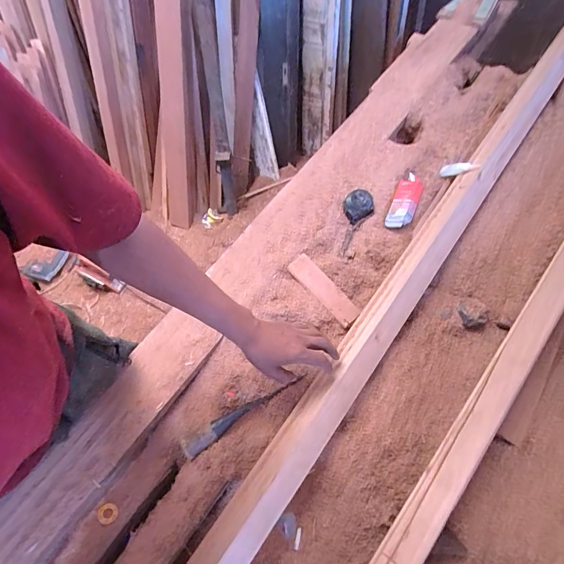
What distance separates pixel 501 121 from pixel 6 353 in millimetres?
1214

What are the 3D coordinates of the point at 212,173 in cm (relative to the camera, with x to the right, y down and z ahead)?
(-33.6, -51.4, 180.6)

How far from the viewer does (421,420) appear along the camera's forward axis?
24.19 inches

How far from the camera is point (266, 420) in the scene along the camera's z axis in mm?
616

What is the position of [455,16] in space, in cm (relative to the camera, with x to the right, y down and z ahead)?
(63.4, -95.5, 140.3)

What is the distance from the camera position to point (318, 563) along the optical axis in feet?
1.855

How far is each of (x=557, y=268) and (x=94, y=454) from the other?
37.56 inches

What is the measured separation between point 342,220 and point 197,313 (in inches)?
18.26

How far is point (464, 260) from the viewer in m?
0.764

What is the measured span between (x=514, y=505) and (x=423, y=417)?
188mm

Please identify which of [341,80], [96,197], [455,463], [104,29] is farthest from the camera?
[341,80]

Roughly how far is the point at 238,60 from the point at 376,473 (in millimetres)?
1794

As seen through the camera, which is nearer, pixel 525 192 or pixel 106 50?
pixel 525 192

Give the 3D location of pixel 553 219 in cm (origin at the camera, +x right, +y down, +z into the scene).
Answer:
(60.6, -13.5, 80.6)

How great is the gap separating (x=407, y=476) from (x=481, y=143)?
0.849 m

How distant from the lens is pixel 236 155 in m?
1.766

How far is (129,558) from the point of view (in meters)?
0.521

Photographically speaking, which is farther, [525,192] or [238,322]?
[525,192]

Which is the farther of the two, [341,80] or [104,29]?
[341,80]

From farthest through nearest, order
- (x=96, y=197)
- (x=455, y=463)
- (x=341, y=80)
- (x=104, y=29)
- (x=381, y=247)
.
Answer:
(x=341, y=80), (x=104, y=29), (x=381, y=247), (x=455, y=463), (x=96, y=197)

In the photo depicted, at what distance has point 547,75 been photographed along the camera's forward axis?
1052 mm

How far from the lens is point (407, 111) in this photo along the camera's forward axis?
3.488 ft

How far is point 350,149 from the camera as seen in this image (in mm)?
992
